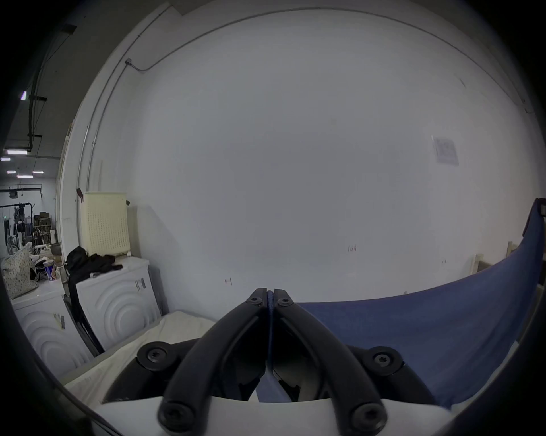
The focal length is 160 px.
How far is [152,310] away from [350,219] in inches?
53.85

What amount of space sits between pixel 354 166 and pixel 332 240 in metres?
0.357

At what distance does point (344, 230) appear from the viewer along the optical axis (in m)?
0.692

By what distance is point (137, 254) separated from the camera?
108.9 centimetres

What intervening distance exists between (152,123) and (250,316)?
164.6 centimetres

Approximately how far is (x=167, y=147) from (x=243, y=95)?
0.645m

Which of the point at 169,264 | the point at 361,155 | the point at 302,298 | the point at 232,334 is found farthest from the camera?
the point at 169,264

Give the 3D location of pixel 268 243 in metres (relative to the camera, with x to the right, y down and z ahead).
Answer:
(-0.026, 0.119, 0.784)

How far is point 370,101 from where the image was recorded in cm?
60.7

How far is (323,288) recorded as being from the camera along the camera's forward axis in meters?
0.726

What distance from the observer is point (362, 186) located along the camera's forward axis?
66.0 centimetres

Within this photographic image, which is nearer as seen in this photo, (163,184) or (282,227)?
(282,227)

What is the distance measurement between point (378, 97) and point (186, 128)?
1192 mm

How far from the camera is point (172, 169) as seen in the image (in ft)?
3.027

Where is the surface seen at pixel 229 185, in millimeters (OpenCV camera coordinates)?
(-232, -176, 820)

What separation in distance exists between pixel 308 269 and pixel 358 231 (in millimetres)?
299

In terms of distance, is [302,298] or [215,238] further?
[215,238]

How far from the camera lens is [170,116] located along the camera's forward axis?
925 mm

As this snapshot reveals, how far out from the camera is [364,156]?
2.120 feet

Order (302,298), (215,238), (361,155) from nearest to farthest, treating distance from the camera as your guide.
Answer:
(361,155) < (302,298) < (215,238)

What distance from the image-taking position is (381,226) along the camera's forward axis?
25.45 inches

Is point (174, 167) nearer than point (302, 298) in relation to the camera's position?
No

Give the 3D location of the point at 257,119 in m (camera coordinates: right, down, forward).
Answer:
(-0.084, -0.535, 0.761)
